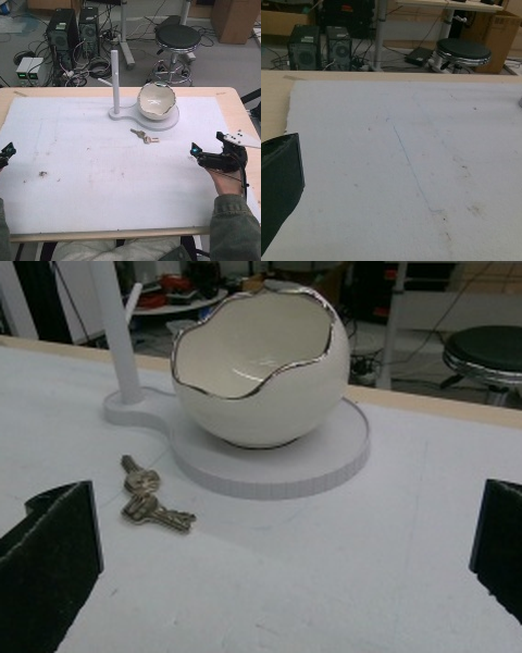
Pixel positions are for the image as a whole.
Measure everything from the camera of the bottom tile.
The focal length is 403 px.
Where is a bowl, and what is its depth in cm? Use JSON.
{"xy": [261, 361], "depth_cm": 34.9}
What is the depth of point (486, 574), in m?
0.090
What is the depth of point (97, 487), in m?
0.304
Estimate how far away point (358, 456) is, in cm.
30.1
